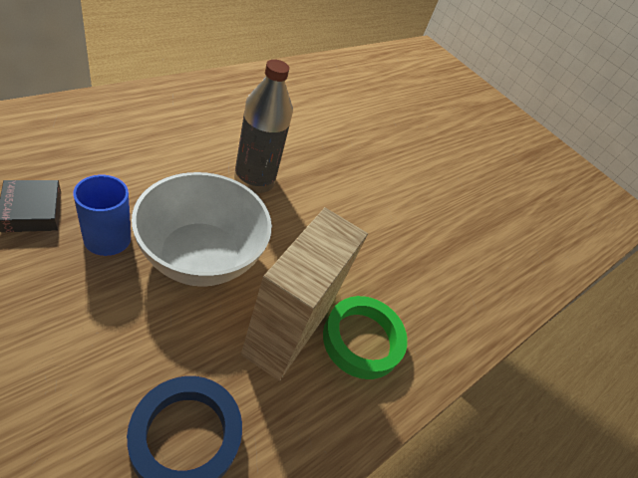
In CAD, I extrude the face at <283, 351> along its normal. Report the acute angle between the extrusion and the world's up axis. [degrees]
90
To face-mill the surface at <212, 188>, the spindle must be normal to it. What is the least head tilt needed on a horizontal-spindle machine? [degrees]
17
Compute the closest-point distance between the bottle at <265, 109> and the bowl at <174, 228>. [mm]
60
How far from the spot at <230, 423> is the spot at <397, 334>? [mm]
235
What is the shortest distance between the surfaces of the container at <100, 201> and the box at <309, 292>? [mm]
204
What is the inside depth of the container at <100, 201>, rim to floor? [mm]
82
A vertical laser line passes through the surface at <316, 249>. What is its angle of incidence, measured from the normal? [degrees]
0
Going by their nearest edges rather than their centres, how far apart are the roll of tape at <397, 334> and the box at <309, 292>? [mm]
5
